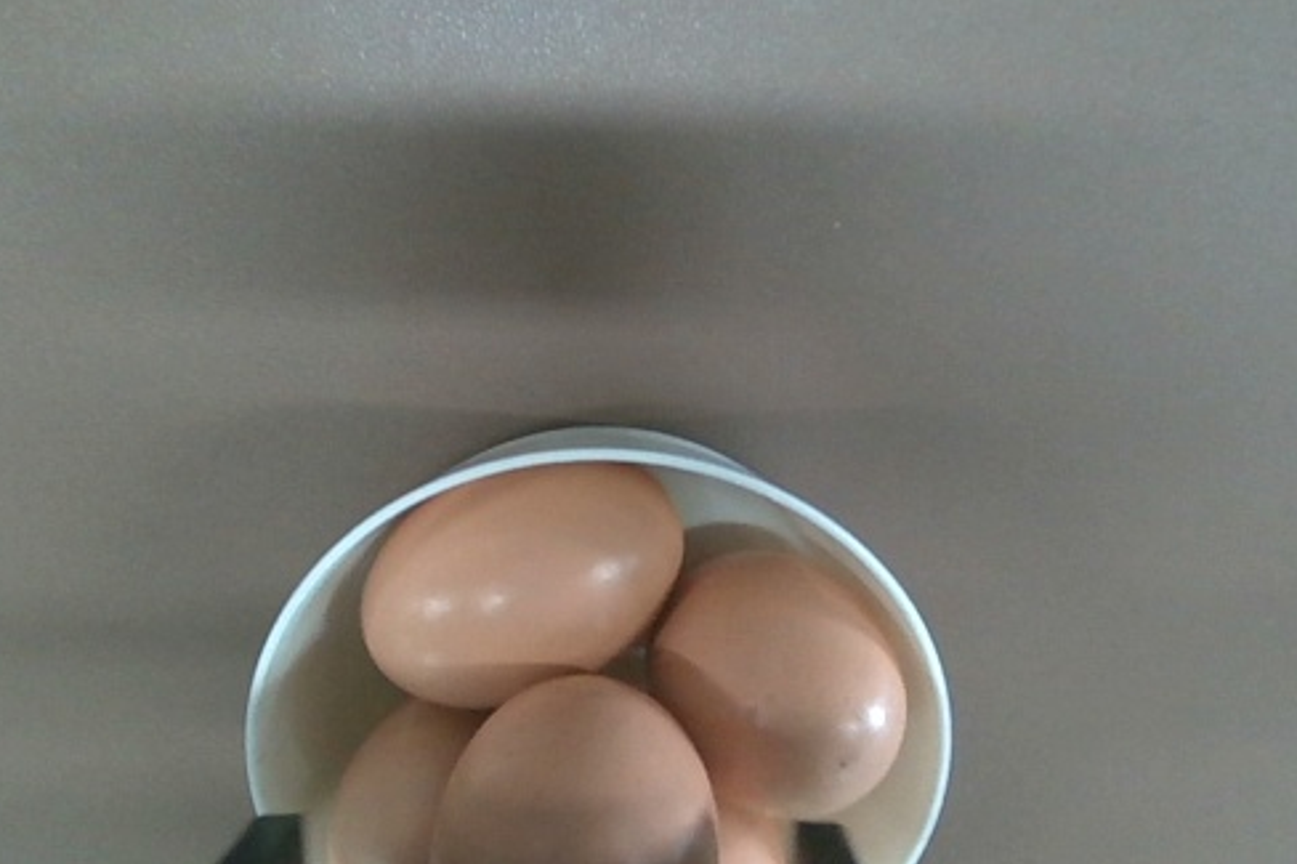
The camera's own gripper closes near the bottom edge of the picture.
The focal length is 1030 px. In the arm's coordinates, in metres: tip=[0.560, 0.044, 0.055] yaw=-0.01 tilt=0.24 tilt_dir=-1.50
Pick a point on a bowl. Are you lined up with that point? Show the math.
Bowl: at (304, 668)
Spot straight below the gripper: (558, 862)
Offset right in the image: about -0.043 m
Offset up in the image: about 0.024 m
Image right, in the arm's axes = (cos(yaw), sin(yaw)) = (cos(-0.01), sin(-0.01)) = (1.000, -0.010)
Image up, in the arm's axes = (-sin(yaw), cos(yaw)) = (0.010, 1.000)
Move = offset right * image right + offset up * image up = -0.043 * (1.000, -0.010) + 0.024 * (0.010, 1.000) = (-0.043, 0.024) m
Target = tip + move = (0.560, 0.044) + (-0.043, 0.024) = (0.517, 0.068) m
Distance to move = sqrt((-0.043)^2 + 0.024^2) = 0.049 m
Lined up (within 0.02 m)? 0.049 >= 0.02, so no
